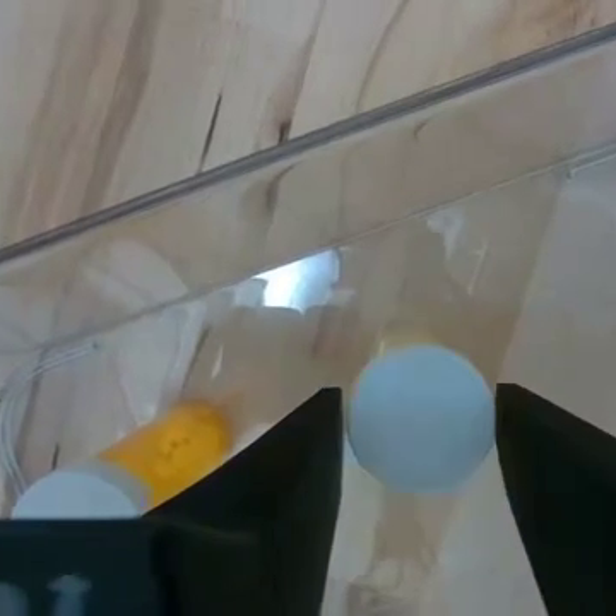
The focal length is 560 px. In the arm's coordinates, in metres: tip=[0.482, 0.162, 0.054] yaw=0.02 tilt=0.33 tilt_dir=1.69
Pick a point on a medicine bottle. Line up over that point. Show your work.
Medicine bottle: at (421, 420)
Going straight down, the gripper lands at: (415, 409)
Gap right in the image: about 0.000 m
Gap up in the image: about 0.000 m
Image right, in the arm's axes = (cos(yaw), sin(yaw)) = (cos(0.02), sin(0.02)) = (1.000, 0.020)
Image up, in the arm's axes = (-sin(yaw), cos(yaw)) = (-0.020, 1.000)
Move = gap right * image right + gap up * image up = 0.000 * (1.000, 0.020) + 0.000 * (-0.020, 1.000) = (0.000, 0.000) m
New position = tip + move = (0.482, 0.162) + (0.000, 0.000) = (0.482, 0.162) m
Length of the move = sqrt(0.000^2 + 0.000^2) = 0.000 m
Lined up before moving (within 0.02 m)? 0.000 < 0.02, so yes
